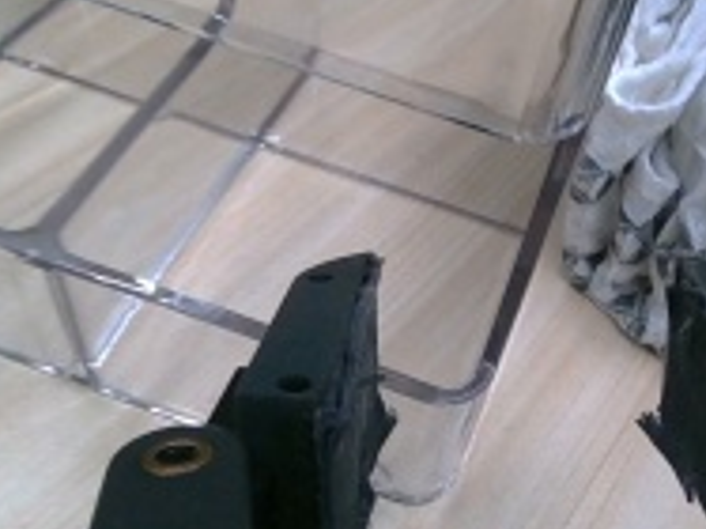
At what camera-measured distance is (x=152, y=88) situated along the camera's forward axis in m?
0.24

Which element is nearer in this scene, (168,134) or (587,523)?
(587,523)

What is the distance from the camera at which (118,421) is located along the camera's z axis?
0.566ft

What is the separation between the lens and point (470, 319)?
19.6 centimetres

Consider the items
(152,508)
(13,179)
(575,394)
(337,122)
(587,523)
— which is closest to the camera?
(152,508)

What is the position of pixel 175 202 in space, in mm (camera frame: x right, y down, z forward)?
(-44, -16, 214)

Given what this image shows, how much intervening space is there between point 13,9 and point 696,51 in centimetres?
20.0

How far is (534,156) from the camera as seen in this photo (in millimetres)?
236

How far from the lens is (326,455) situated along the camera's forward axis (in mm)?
73

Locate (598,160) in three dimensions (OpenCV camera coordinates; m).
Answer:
(0.055, -0.023, 0.178)

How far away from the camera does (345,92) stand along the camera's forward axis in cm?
24.9

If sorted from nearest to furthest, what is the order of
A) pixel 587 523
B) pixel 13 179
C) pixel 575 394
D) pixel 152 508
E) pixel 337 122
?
pixel 152 508 < pixel 587 523 < pixel 575 394 < pixel 13 179 < pixel 337 122

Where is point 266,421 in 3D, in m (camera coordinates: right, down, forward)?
(-0.007, 0.014, 0.072)

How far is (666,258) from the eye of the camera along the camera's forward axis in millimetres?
181

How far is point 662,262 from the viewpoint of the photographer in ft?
0.59

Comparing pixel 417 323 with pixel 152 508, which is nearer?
pixel 152 508

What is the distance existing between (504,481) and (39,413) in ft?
0.31

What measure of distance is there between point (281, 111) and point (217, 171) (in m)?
0.03

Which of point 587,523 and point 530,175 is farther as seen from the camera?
point 530,175

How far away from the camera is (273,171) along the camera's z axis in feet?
0.74

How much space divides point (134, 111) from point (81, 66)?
0.081 feet

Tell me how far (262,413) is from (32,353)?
0.12 m
